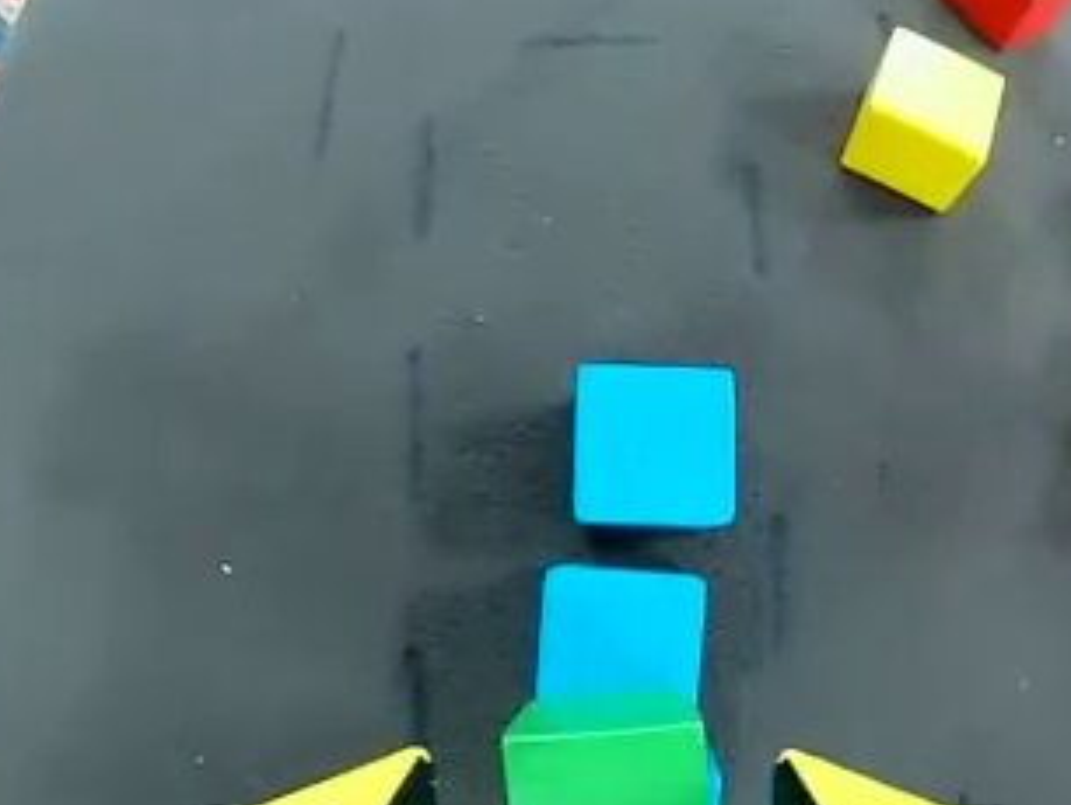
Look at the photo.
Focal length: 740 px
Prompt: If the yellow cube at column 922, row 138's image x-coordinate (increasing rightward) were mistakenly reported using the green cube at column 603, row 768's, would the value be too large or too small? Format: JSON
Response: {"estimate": "too small"}

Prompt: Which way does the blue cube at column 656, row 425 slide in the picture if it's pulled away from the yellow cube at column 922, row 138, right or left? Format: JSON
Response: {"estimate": "left"}

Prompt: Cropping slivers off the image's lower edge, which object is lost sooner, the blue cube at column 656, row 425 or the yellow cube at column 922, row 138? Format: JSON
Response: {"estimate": "the blue cube"}

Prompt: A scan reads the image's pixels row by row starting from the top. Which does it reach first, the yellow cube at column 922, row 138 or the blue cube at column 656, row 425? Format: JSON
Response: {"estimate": "the yellow cube"}

